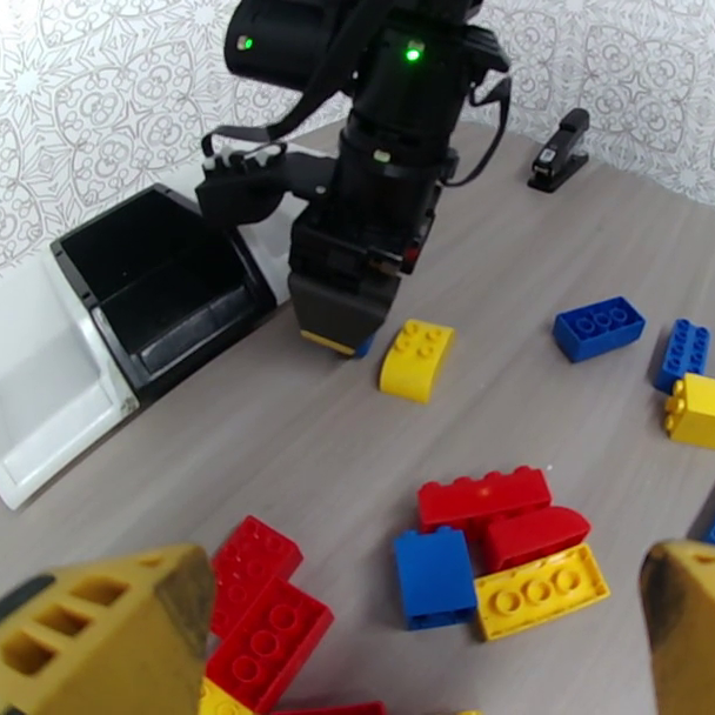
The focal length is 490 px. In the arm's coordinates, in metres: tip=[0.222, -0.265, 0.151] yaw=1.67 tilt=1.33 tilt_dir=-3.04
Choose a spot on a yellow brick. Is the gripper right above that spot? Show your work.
Yellow brick: pixel (539, 592)
Where the gripper would land: (421, 680)
Gap right in the picture ~ 0.056 m
Gap up in the picture ~ 0.042 m
Picture right, in the arm's axes = (cos(yaw), sin(yaw)) = (cos(1.67), sin(1.67)) = (-0.099, 0.995)
Picture up, in the arm's axes = (-sin(yaw), cos(yaw)) = (-0.995, -0.099)
Move = gap right * picture right + gap up * picture up = 0.056 * (-0.099, 0.995) + 0.042 * (-0.995, -0.099) = (-0.047, 0.052) m
New position = tip + move = (0.222, -0.265) + (-0.047, 0.052) = (0.175, -0.213) m
Length of the move = sqrt((-0.047)**2 + 0.052**2) = 0.070 m
Lined up (within 0.02 m)? 0.070 >= 0.02, so no
